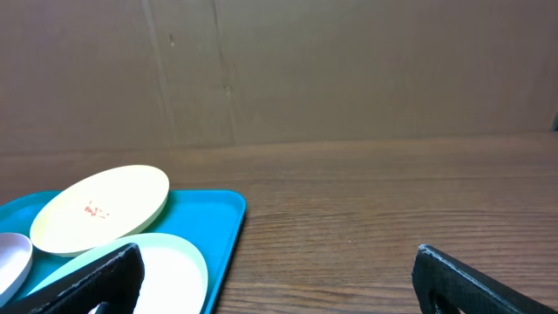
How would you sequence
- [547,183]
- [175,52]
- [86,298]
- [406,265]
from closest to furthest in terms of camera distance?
[86,298]
[406,265]
[547,183]
[175,52]

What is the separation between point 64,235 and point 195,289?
0.228 m

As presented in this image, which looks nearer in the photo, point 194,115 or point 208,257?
point 208,257

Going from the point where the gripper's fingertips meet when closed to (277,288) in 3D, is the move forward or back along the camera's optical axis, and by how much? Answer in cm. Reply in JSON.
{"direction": "forward", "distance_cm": 20.3}

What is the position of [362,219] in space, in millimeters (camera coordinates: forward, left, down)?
(389, -118, 87)

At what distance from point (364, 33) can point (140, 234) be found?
52.3 centimetres

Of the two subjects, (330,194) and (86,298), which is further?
(330,194)

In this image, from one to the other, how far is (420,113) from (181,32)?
20.77 inches

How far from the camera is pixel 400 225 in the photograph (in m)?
0.370

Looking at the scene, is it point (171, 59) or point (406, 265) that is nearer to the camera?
point (406, 265)

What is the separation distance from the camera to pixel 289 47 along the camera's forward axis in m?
0.567

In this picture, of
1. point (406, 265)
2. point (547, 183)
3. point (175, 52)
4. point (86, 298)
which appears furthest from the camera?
point (175, 52)

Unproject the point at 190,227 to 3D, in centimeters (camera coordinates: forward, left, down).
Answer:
(39.8, 12.1, 10.1)

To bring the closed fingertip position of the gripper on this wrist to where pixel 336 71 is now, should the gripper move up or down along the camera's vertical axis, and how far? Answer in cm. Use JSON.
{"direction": "up", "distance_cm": 20.9}

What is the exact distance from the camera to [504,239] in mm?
334

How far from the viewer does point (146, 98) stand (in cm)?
63.6

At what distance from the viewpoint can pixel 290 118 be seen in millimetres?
630

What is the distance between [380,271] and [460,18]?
0.496 m

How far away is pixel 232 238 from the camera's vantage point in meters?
0.354

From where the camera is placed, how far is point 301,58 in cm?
57.5

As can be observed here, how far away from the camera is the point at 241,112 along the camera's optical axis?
2.076ft

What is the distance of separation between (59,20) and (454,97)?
0.834 meters

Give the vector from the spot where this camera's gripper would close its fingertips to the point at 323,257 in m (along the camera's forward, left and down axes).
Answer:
(0.237, -0.056, 0.085)

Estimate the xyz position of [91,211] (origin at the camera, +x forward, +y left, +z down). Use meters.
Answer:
(0.432, 0.284, 0.086)

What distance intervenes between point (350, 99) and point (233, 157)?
27.9 centimetres

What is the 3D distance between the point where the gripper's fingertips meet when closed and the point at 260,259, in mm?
258

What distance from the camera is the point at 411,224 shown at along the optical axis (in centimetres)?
37.0
